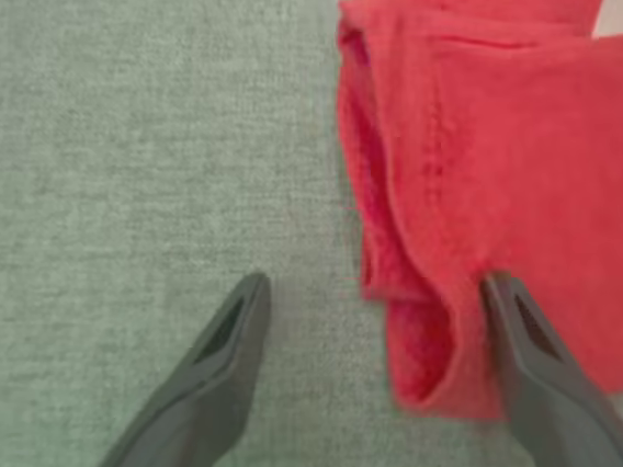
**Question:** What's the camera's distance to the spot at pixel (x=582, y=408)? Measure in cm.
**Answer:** approximately 6.9 centimeters

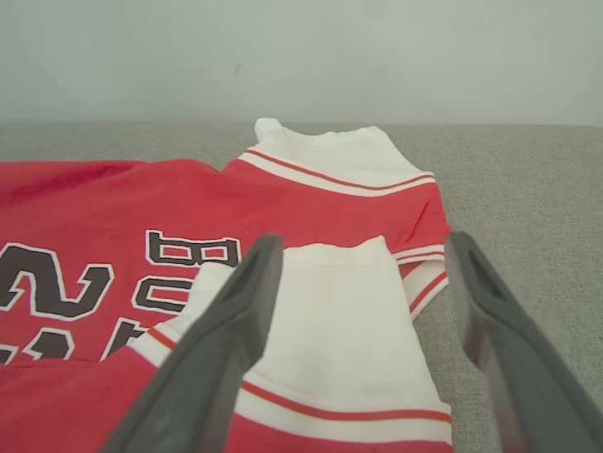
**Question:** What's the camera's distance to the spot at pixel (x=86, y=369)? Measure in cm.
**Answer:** approximately 22.4 centimeters

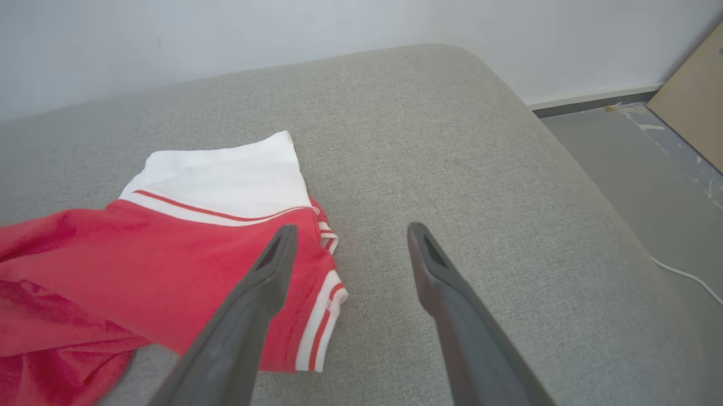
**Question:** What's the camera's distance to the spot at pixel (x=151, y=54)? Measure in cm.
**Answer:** approximately 44.9 centimeters

